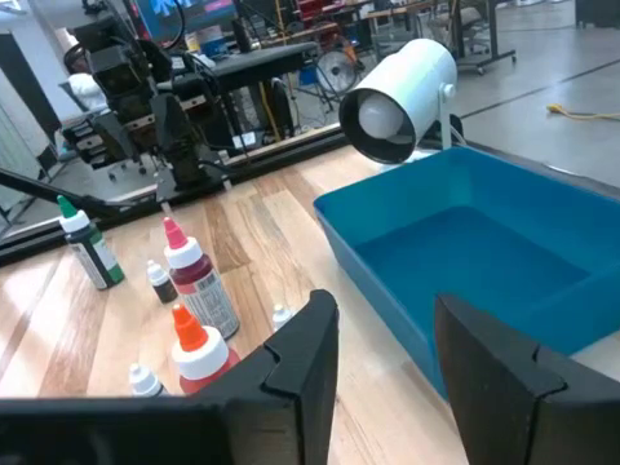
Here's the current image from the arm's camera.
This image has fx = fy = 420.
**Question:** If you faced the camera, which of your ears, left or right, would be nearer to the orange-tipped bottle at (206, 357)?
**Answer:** right

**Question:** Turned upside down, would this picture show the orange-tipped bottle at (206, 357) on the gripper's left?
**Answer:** no

